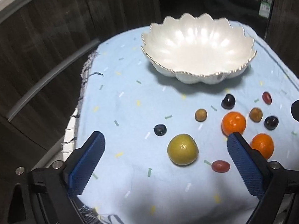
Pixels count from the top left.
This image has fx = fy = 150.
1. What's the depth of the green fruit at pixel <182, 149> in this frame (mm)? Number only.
203
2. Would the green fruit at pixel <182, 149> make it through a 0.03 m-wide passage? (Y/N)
N.
